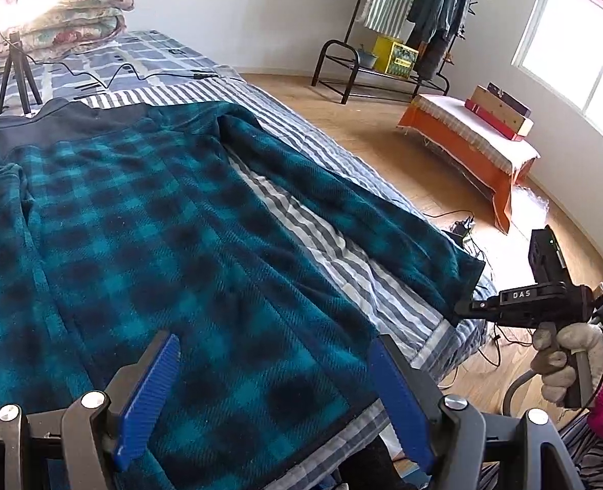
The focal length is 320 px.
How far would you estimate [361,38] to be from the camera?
88.31 inches

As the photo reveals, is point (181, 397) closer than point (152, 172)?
Yes

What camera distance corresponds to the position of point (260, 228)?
366 mm

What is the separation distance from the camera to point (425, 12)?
6.342 ft

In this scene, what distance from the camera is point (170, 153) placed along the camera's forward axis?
42.4cm

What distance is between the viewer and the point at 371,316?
1.114 ft

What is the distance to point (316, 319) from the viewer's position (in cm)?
28.8

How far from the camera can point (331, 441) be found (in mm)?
219

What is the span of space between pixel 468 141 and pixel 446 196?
1.399 feet

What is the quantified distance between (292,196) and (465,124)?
172.4 centimetres

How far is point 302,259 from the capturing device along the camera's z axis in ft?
1.098

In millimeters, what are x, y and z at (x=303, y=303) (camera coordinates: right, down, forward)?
(2, 56, 297)

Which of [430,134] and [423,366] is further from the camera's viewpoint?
[430,134]

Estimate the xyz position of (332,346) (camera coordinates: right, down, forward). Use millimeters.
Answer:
(29, 90, 274)

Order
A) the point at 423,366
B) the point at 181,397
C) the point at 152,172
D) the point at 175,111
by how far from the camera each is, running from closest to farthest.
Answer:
the point at 181,397 < the point at 423,366 < the point at 152,172 < the point at 175,111

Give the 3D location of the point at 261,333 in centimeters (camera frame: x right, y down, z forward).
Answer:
(-3.4, 7.8, 26.9)

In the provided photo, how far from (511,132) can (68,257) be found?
2581 mm

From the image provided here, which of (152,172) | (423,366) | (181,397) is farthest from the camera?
(152,172)

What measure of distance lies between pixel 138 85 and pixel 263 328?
0.748 metres

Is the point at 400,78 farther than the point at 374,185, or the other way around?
the point at 400,78

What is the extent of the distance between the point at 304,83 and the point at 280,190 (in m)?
2.240

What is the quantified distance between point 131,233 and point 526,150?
8.928ft

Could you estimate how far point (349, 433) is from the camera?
22.8cm
